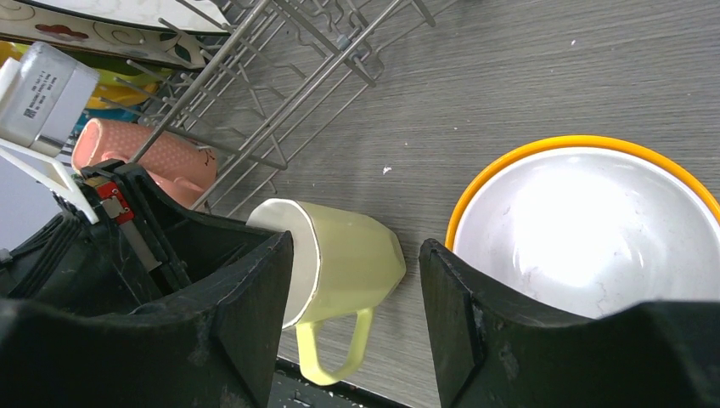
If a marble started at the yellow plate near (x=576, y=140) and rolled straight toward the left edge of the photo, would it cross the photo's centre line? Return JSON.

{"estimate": "yes"}

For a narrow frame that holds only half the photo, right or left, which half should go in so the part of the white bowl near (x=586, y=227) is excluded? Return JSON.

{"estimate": "left"}

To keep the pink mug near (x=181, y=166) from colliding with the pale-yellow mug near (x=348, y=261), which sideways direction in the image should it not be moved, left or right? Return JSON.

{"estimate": "right"}

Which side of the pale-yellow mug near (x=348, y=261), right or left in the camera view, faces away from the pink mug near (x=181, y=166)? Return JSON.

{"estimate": "right"}

